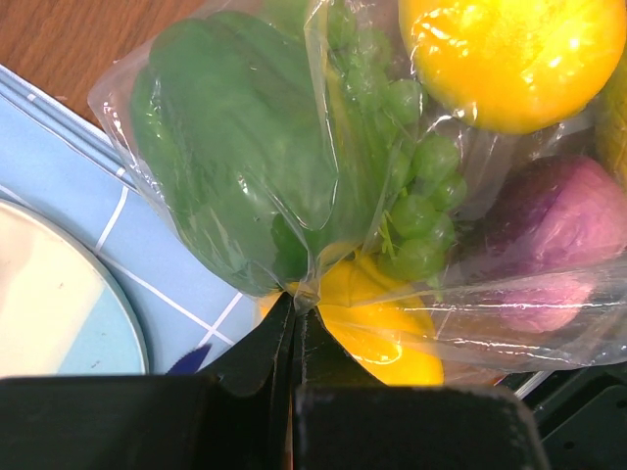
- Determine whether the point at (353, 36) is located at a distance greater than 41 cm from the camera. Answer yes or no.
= No
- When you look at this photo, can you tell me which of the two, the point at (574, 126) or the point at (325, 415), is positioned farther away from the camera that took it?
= point at (574, 126)
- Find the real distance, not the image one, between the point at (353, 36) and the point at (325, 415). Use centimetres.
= 17.2
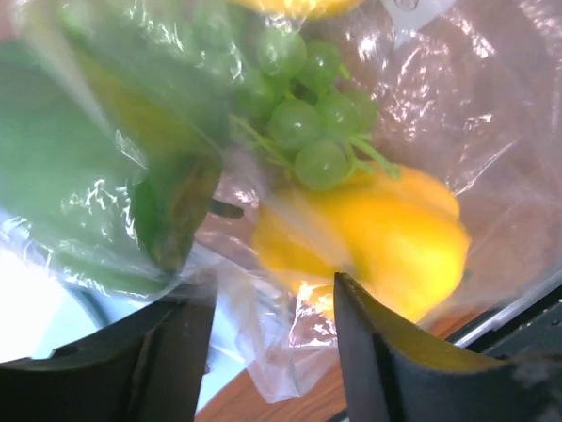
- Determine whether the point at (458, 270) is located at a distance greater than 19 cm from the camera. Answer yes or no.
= No
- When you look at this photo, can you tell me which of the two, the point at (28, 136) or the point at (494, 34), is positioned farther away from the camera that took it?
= point at (494, 34)
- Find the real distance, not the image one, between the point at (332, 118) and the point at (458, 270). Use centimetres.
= 7.6
